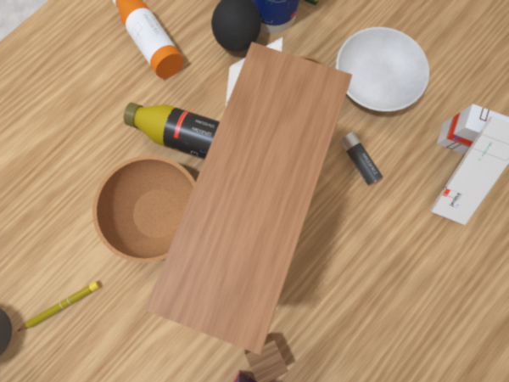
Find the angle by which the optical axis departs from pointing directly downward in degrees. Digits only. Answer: 13
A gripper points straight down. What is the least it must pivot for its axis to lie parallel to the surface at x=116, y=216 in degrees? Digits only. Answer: 37
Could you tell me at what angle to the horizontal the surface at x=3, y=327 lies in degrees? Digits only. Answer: 90
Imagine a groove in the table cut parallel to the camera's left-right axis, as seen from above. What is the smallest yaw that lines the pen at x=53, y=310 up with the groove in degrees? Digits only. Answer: 31
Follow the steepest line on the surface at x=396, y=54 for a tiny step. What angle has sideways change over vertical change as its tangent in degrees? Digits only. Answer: 53
